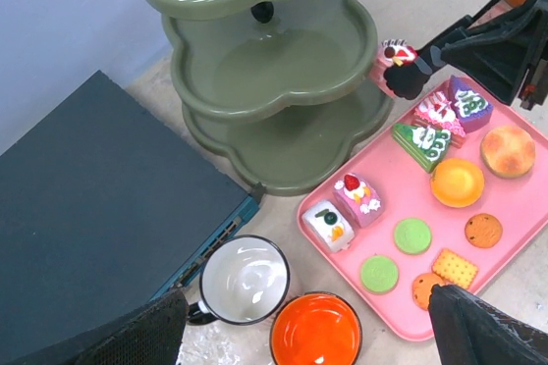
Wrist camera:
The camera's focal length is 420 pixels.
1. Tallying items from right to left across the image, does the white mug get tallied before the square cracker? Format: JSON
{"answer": "no"}
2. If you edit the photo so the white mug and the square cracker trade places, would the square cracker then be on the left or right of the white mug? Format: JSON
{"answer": "left"}
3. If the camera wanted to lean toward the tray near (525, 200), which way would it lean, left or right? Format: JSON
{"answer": "right"}
